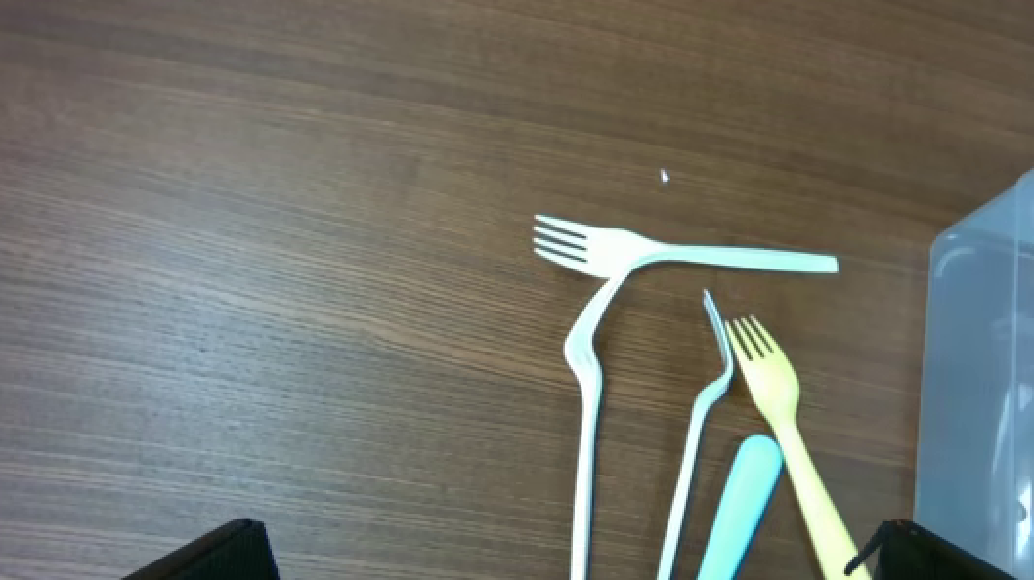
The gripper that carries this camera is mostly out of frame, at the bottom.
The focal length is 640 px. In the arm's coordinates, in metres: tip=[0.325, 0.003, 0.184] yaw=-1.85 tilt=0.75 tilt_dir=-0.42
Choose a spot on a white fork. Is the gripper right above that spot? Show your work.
White fork: pixel (597, 250)
Going straight down, the gripper lands at: (515, 523)
Offset right in the picture ~ 0.035 m
Offset up in the picture ~ 0.134 m
Picture right, in the arm's axes = (cos(yaw), sin(yaw)) = (cos(-1.85), sin(-1.85)) = (-0.276, -0.961)
Picture up, in the arm's axes = (-sin(yaw), cos(yaw)) = (0.961, -0.276)
Move = offset right * picture right + offset up * picture up = 0.035 * (-0.276, -0.961) + 0.134 * (0.961, -0.276) = (0.119, -0.071) m
Target = tip + move = (0.325, 0.003) + (0.119, -0.071) = (0.444, -0.068) m
Length of the move = sqrt(0.119**2 + (-0.071)**2) = 0.139 m
Lined up (within 0.02 m)? 0.139 >= 0.02, so no
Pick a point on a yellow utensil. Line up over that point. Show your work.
Yellow utensil: pixel (769, 373)
Going straight down, the gripper lands at: (515, 523)
Offset right in the picture ~ 0.122 m
Offset up in the picture ~ 0.074 m
Picture right, in the arm's axes = (cos(yaw), sin(yaw)) = (cos(-1.85), sin(-1.85)) = (-0.276, -0.961)
Picture up, in the arm's axes = (-sin(yaw), cos(yaw)) = (0.961, -0.276)
Move = offset right * picture right + offset up * picture up = 0.122 * (-0.276, -0.961) + 0.074 * (0.961, -0.276) = (0.037, -0.138) m
Target = tip + move = (0.325, 0.003) + (0.037, -0.138) = (0.362, -0.135) m
Length of the move = sqrt(0.037**2 + (-0.138)**2) = 0.143 m
Lined up to begin with (within 0.02 m)? 0.143 >= 0.02, so no
